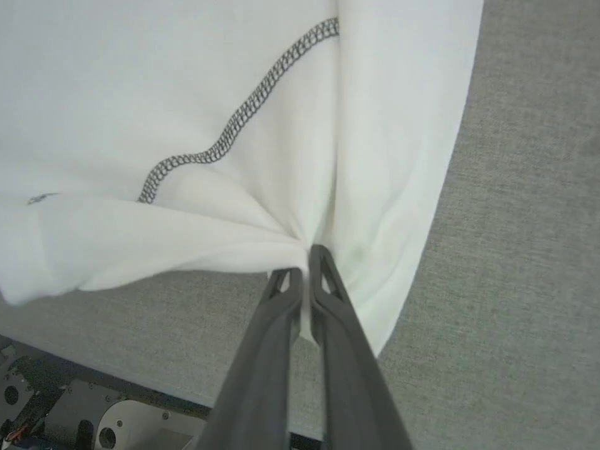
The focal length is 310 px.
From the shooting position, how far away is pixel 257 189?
0.127 metres

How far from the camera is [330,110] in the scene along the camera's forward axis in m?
0.117

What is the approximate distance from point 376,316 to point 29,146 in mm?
193

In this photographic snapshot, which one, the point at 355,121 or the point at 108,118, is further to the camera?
the point at 108,118

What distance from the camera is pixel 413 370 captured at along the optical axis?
0.414 ft

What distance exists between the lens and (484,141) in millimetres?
126

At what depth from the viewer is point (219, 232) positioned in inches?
4.36

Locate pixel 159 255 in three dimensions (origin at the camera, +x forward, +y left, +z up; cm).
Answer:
(11.5, 5.3, -1.2)

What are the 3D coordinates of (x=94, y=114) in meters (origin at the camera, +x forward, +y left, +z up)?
(0.147, 0.101, 0.055)

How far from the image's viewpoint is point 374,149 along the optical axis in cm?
11.6

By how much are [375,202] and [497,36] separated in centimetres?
9.0

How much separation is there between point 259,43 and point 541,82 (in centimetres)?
11.8

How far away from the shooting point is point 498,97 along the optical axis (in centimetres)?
12.7

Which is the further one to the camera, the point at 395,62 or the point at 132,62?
the point at 132,62

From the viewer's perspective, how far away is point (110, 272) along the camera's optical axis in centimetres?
12.0

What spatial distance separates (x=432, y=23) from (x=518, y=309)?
0.387ft

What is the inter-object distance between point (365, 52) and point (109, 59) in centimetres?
12.5

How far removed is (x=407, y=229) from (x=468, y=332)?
48mm

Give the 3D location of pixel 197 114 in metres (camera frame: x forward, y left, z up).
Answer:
(0.139, 0.046, 0.051)

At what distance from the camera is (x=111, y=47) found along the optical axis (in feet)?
0.484
